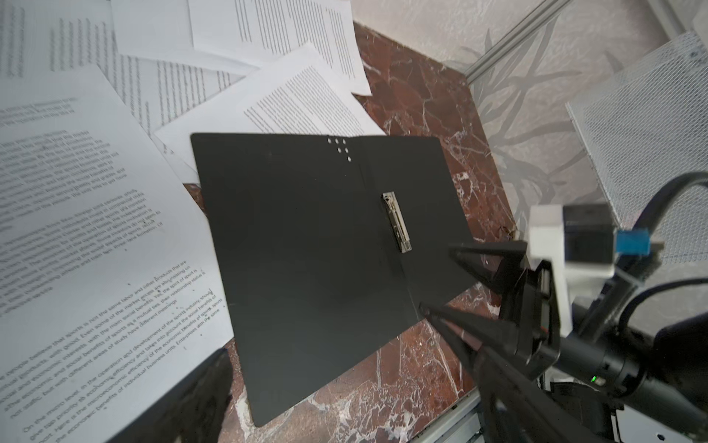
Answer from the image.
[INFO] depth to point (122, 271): 22.6 cm.
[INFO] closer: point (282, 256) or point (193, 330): Point (193, 330).
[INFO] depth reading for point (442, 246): 48.0 cm.
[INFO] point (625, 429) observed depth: 32.1 cm.
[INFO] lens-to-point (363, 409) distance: 31.0 cm.
